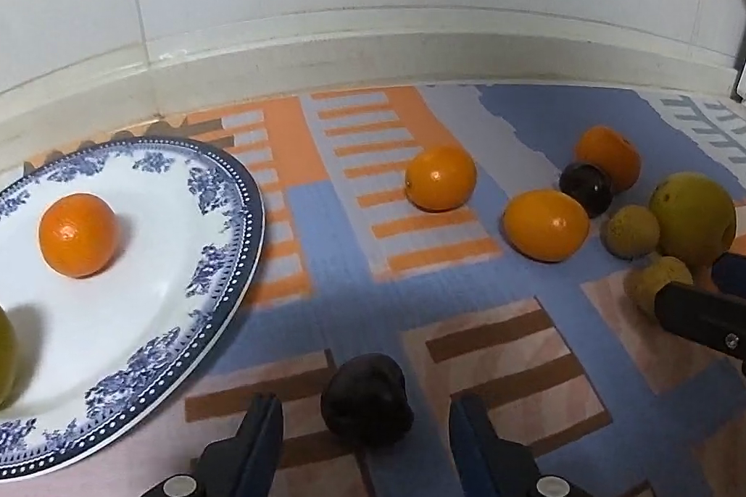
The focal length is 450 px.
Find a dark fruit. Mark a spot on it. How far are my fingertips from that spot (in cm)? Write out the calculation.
Where the fingertips would meet: pixel (364, 405), depth ≈ 13.1 cm
Dark fruit: pixel (364, 398), depth ≈ 12.2 cm
Ahead = object depth - fingertip depth = 12.2 - 13.1 = -0.9 cm
Right of the fingertips ≈ 0.0 cm
Down from the fingertips ≈ -0.5 cm
Distance = √(ahead² + right² + down²) = √((-0.9)² + 0.0² + (-0.5)²) = 1.0 cm
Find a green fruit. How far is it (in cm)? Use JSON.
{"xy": [694, 211], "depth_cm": 16.4}
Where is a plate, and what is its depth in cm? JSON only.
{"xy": [110, 342], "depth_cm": 15.4}
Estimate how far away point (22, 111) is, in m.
0.24
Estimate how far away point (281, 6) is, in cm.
27.6
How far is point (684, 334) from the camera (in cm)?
12.6
